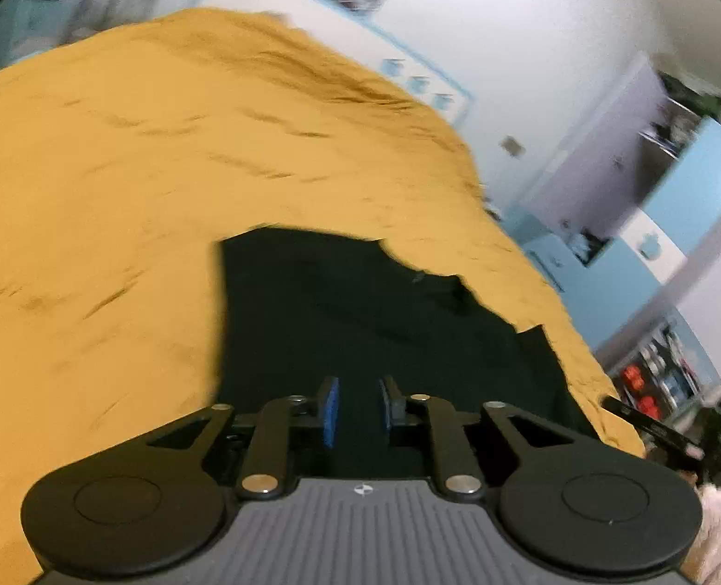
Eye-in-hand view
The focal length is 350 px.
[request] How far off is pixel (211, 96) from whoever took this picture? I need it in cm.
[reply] About 66.4 cm.
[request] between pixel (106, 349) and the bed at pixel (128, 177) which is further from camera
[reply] the bed at pixel (128, 177)
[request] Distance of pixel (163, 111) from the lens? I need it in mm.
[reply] It's roughly 471 mm from the lens.
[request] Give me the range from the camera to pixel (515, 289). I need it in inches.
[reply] The camera is 32.0 in from pixel (515, 289).
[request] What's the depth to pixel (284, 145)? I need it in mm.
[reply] About 668 mm from the camera.
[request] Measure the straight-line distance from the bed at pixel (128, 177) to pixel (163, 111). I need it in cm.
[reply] 25.5 cm or so.
